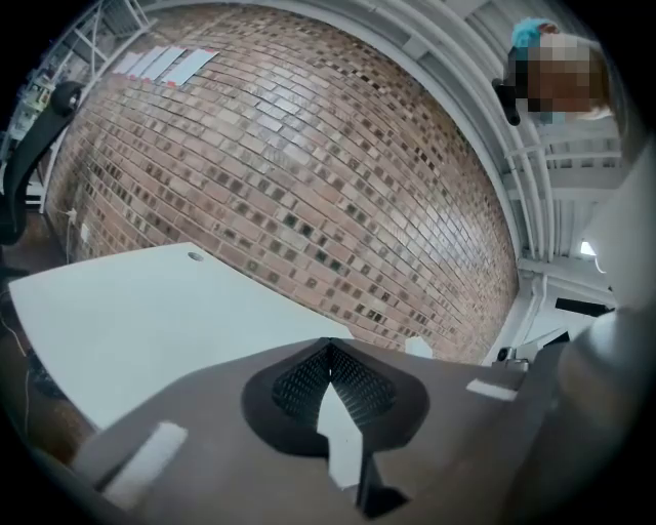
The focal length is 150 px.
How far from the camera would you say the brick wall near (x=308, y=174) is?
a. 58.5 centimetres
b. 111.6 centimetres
a
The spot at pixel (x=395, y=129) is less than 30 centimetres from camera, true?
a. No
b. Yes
a
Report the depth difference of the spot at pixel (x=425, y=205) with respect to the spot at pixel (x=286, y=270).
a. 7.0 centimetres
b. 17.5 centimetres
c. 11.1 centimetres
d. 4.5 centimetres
c
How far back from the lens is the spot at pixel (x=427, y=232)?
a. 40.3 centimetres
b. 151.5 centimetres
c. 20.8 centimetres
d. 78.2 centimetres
d
